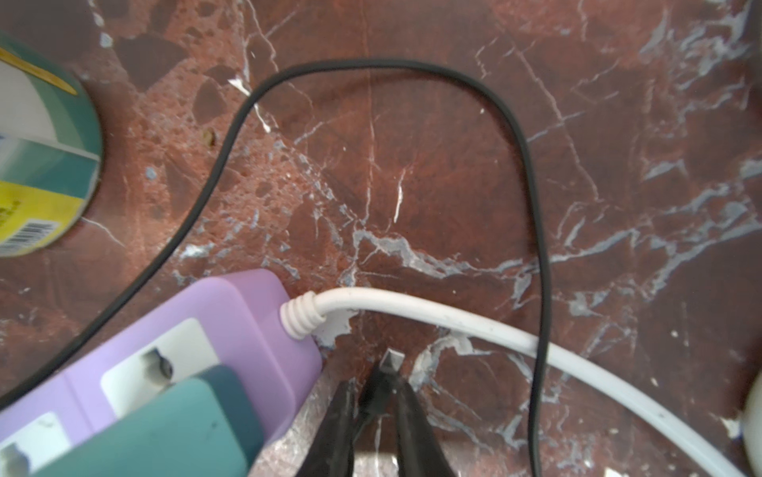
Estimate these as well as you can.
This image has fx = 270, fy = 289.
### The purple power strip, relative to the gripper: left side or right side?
left

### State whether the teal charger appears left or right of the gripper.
left

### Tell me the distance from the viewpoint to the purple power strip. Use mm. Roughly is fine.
approx. 78 millimetres

